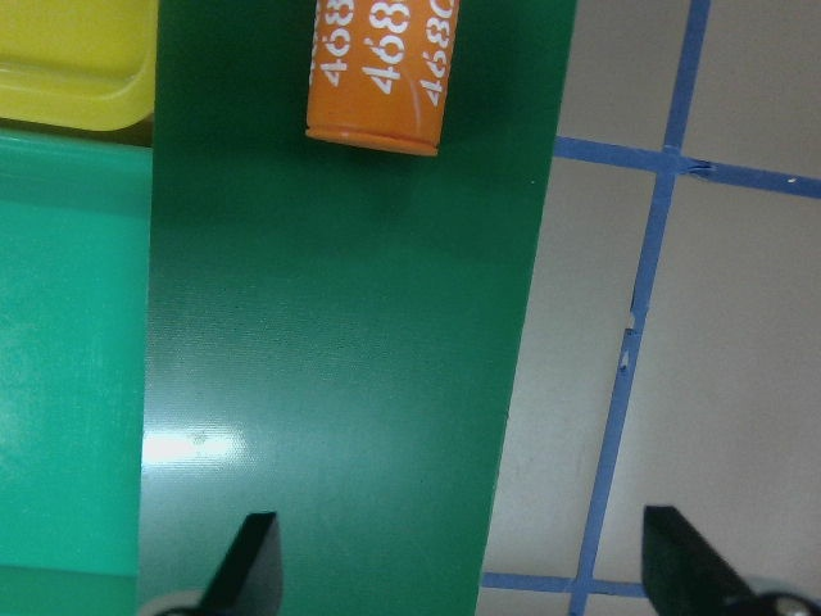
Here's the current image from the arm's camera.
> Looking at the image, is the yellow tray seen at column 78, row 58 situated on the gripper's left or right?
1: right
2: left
2
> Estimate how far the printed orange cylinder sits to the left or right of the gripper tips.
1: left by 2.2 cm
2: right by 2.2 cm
1
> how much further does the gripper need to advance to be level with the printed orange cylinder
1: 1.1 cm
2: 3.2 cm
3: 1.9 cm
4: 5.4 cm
2
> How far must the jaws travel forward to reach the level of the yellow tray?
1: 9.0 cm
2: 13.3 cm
2
